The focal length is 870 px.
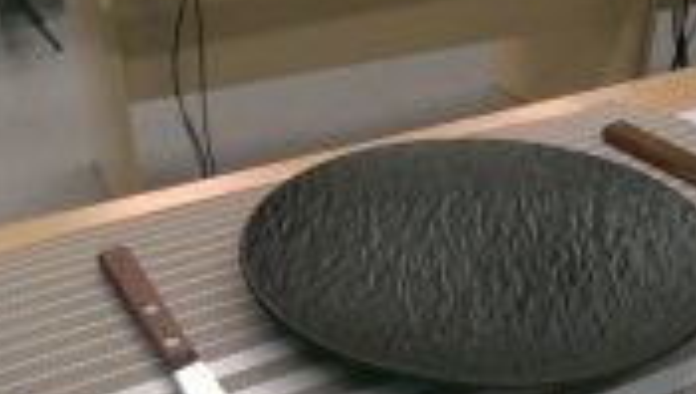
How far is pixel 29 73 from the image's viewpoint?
288.0cm

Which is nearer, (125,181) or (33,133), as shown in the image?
(125,181)

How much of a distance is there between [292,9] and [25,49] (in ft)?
5.900

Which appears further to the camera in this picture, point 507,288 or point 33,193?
point 33,193

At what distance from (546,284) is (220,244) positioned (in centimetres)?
15.9

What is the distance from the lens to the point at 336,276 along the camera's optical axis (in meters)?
0.379

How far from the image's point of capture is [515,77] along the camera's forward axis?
8.253 feet

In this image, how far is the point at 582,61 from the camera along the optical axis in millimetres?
2189

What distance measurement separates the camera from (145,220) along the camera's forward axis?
46.0 cm

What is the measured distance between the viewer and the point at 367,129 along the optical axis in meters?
2.379

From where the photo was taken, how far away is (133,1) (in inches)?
60.41

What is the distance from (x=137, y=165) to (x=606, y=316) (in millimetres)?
1455

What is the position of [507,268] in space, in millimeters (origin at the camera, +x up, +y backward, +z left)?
(-33, -388, -70)

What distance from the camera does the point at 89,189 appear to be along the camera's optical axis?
2085 millimetres

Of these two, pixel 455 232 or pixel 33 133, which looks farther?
pixel 33 133

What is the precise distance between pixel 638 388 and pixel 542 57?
6.914 ft

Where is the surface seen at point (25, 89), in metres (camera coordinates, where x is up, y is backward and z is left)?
(0.340, -2.750, 1.030)
